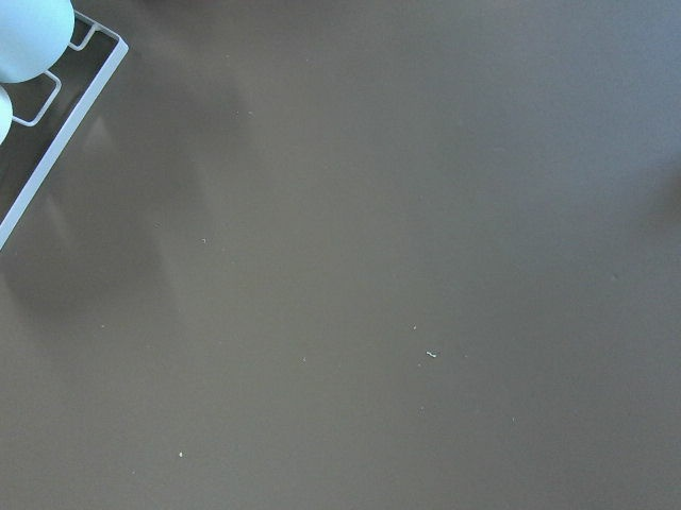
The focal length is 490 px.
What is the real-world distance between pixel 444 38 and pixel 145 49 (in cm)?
24.7

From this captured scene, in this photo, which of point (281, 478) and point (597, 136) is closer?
point (281, 478)

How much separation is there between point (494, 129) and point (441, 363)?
19.3cm

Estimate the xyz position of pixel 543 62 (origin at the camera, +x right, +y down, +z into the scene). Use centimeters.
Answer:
(16.6, -16.2, 40.7)

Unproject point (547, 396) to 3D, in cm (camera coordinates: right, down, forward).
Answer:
(15.9, 10.7, 38.0)

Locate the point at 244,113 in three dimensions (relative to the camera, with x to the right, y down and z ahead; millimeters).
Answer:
(-79, -118, 403)

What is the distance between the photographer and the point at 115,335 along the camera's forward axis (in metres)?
0.39

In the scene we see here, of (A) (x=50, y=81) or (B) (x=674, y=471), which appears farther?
(A) (x=50, y=81)

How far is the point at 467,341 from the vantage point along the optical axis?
38.5 centimetres

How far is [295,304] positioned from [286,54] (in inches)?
8.09

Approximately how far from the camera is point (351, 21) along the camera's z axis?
16.17 inches

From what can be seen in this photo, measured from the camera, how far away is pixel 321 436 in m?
0.38

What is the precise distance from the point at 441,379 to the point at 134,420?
0.779 feet

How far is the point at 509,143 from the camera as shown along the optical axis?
1.313 feet

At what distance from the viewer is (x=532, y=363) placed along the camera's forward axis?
383mm

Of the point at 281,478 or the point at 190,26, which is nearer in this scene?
the point at 281,478

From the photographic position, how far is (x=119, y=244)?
0.39m

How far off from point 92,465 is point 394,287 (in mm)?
268

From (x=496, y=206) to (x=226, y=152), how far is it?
22.1cm

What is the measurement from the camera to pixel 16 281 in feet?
1.28

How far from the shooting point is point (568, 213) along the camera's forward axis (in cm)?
39.5
